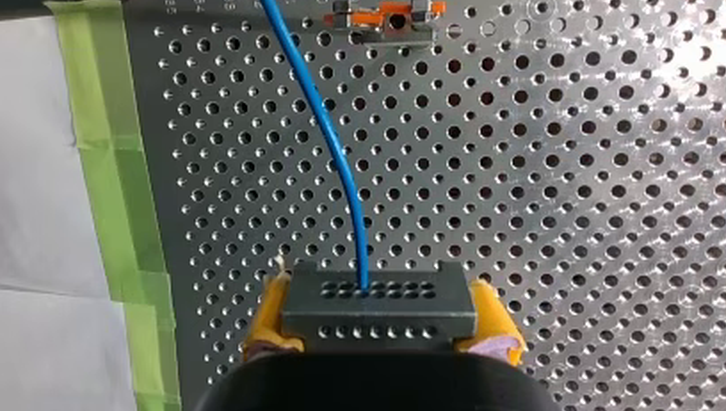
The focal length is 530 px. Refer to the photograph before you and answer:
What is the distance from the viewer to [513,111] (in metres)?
0.33

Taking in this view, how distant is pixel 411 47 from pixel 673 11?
14.8 cm

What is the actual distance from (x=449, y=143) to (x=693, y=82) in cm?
14.3

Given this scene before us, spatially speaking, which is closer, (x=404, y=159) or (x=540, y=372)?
(x=404, y=159)

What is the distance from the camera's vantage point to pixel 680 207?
33.0 centimetres

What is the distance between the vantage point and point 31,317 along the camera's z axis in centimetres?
44.2

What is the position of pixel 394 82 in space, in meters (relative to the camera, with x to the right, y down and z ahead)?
(0.020, -0.077, 0.339)

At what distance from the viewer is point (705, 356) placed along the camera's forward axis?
13.89 inches

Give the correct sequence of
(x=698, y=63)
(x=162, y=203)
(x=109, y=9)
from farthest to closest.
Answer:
(x=162, y=203) → (x=109, y=9) → (x=698, y=63)

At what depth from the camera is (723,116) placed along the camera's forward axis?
31.2 centimetres

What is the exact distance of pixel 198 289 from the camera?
40.6 cm

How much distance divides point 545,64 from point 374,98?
0.344 ft

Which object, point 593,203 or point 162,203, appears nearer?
point 593,203

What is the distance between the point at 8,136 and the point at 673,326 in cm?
48.4

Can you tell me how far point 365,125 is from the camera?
0.35 m

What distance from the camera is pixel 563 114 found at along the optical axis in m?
0.33

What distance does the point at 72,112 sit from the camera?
1.256ft

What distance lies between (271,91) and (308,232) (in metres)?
0.10

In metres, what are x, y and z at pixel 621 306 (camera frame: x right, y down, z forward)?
(0.172, 0.067, 0.353)

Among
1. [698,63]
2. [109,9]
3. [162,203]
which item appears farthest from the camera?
[162,203]

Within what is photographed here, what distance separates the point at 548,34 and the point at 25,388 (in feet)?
1.66

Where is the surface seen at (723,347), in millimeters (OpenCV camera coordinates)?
(238, 94, 349)

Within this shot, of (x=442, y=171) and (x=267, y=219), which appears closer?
(x=442, y=171)
